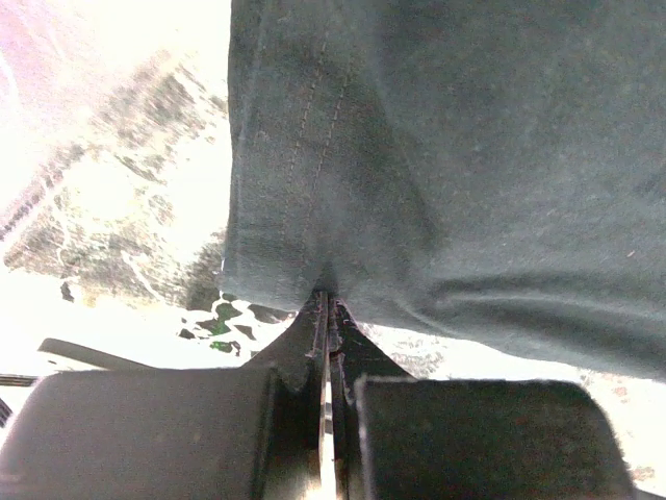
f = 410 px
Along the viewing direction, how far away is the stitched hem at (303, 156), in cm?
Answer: Roughly 11.0cm from the viewpoint.
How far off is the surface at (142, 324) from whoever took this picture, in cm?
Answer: It's about 21.2cm away.
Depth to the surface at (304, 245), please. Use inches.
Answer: Looks like 5.1in.
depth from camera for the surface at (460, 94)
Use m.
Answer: 0.092m.
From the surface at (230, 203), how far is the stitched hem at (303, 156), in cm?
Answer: That's roughly 3.0cm.
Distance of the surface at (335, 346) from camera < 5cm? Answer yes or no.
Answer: No
